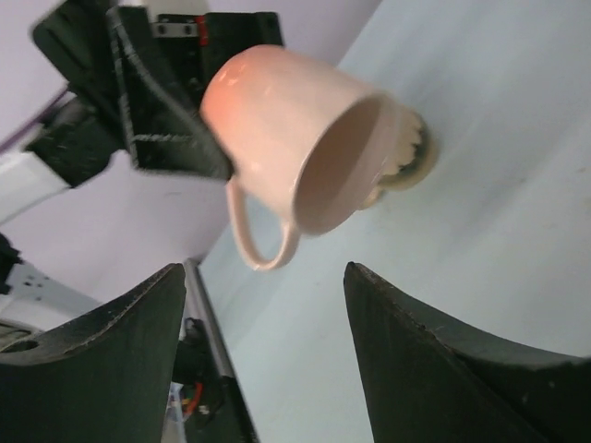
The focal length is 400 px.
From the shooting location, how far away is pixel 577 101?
0.40 meters

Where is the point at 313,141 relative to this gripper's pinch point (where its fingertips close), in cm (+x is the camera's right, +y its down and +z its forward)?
(2.0, -5.5, 3.7)

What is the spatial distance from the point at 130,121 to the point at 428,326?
8.67 inches

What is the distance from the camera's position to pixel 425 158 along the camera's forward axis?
475mm

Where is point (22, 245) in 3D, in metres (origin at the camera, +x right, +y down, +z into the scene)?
(-0.559, 0.048, 0.768)

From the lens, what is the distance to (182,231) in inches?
34.85

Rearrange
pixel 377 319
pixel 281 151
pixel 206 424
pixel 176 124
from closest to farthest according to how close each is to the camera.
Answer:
pixel 377 319 → pixel 281 151 → pixel 176 124 → pixel 206 424

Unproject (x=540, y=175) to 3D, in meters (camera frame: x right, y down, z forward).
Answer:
(0.230, -0.043, 0.390)

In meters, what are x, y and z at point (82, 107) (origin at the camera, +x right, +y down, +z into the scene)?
(-0.184, -0.098, 0.329)

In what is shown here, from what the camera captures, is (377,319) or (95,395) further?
(377,319)

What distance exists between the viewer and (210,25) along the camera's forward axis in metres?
0.28

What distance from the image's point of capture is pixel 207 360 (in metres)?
0.65

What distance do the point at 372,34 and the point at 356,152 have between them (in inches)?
22.73

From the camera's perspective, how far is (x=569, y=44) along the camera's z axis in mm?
431

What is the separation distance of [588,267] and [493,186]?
12.1 centimetres

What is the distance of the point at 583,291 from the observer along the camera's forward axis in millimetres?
323

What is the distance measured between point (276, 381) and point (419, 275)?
0.24 meters

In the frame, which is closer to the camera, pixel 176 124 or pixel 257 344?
pixel 176 124

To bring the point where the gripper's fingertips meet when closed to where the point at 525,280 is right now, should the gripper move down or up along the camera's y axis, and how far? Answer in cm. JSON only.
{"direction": "down", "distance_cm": 3.3}

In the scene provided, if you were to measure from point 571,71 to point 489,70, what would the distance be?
95mm

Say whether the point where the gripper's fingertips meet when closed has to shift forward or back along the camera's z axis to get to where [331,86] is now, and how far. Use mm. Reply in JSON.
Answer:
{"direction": "forward", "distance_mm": 49}

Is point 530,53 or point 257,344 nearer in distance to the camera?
point 530,53

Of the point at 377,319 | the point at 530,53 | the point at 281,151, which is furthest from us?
the point at 530,53

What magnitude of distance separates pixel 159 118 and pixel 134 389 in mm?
193

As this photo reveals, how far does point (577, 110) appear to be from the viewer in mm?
392

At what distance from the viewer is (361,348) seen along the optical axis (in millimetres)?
124

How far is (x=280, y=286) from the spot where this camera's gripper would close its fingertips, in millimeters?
473
